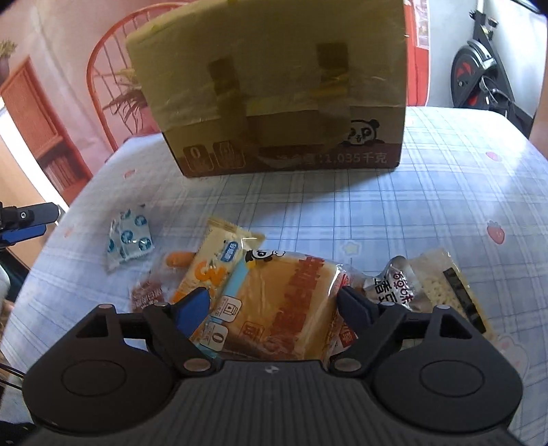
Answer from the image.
Query: Let me know the depth of the surface at [160, 309]. Give it in centimetres.
Result: 8.5
Query: I need to know: is the surface at [248, 356] over 20 centimeters from the camera? Answer yes or no.
Result: No.
Query: Where along the depth axis is the surface at [152, 38], counting from the camera, in centimetres?
Result: 19.3
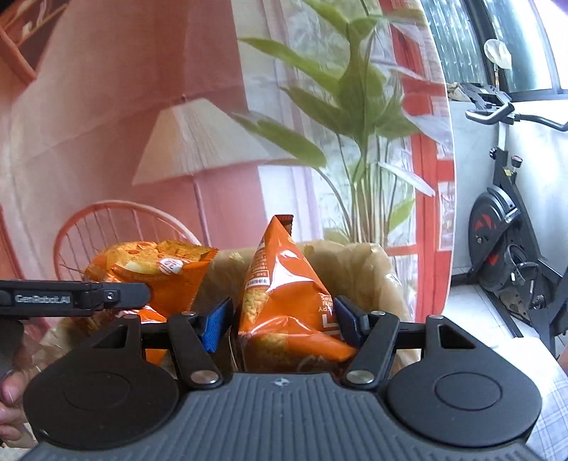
Query: Let me know the depth of the surface at [159, 187]. Give it in centimetres.
Result: 40.9
Query: I need to know: is the surface at [431, 78] over 73 centimeters from the camera? Answer yes or no.
Result: No.
Query: Where along the depth axis is the surface at [412, 88], counting from the camera, in centimetres?
Result: 38.3
